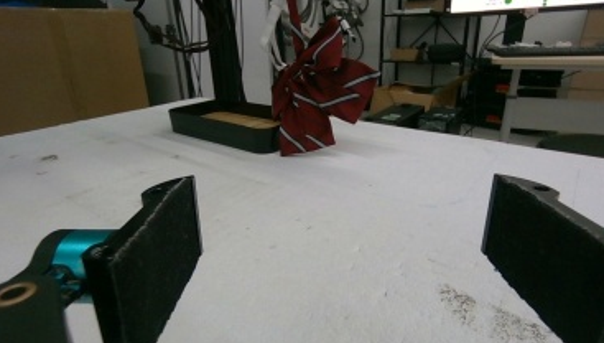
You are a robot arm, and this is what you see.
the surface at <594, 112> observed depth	152.0cm
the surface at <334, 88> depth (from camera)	38.1cm
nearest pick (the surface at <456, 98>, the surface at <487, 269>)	The surface at <487, 269>
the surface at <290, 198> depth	30.7cm
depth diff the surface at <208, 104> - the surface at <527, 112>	-108.8cm
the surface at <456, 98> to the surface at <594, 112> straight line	121.4cm
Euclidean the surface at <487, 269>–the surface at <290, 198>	15.9cm
